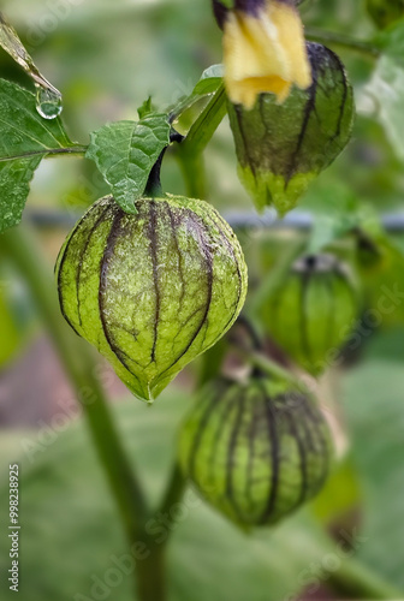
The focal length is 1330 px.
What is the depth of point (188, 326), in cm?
27.3
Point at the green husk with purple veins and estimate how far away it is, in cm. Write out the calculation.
Pixel: (150, 285)
Endpoints: (117, 372), (186, 198)
Apparent size = √((186 − 117)² + (372 − 198)²) = 187 px
True size ≈ 3.8 cm
Distance = focal length × true size / apparent size = 1330 × 3.8 / 187 = 27.0 cm
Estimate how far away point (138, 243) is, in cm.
26.9
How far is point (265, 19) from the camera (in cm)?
25.0
